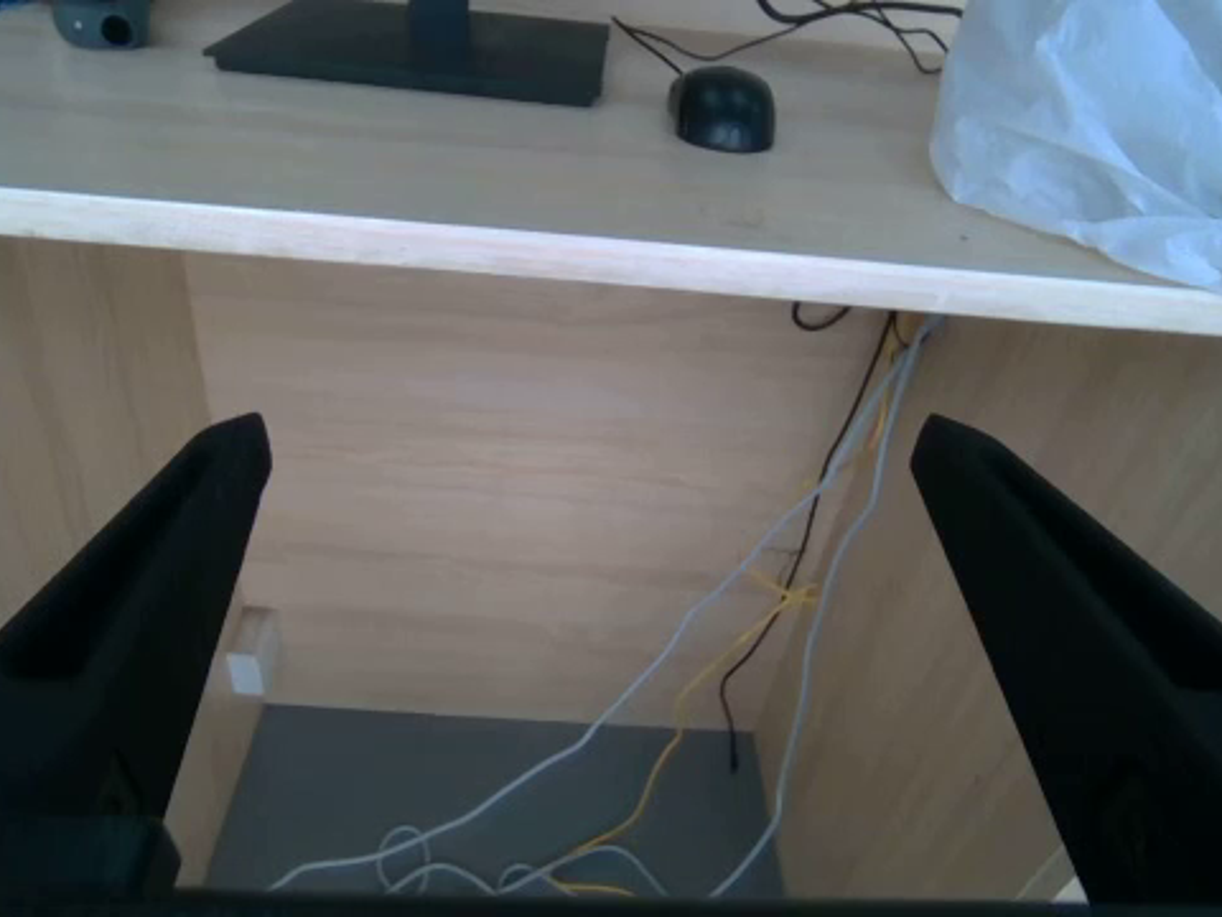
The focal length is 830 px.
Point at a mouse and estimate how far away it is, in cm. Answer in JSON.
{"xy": [721, 100], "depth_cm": 41.2}
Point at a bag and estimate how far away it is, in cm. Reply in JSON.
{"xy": [1151, 141], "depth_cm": 31.4}
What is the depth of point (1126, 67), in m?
0.314
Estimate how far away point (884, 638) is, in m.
0.854
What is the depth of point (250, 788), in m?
1.136
